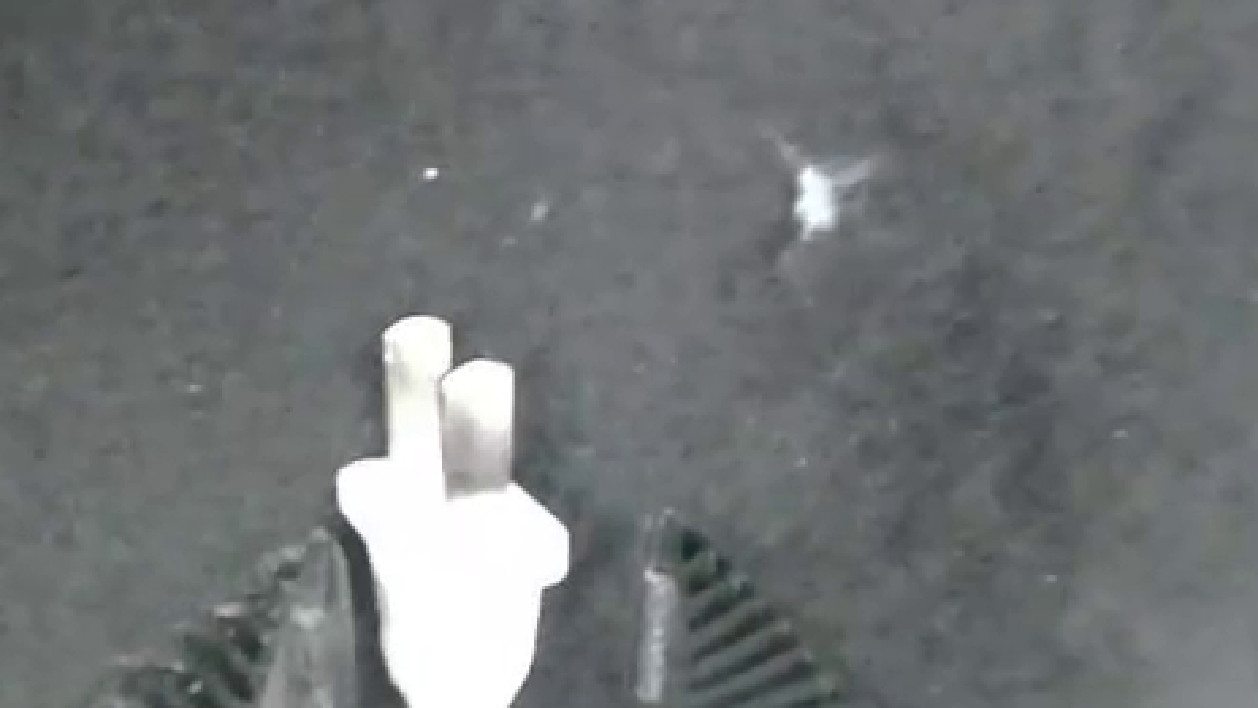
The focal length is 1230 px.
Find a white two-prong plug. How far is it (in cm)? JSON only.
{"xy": [459, 595], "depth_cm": 11.2}
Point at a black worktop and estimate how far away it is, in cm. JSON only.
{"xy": [6, 104], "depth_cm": 10.3}
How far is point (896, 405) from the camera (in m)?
0.123
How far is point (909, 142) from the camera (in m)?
0.114
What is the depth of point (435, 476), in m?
0.116
